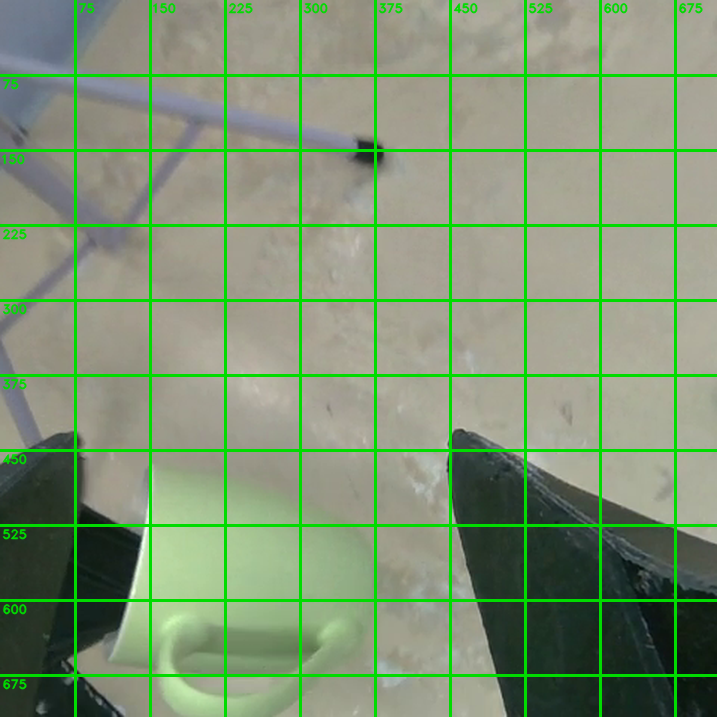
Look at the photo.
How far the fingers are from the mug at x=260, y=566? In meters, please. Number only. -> 0.112
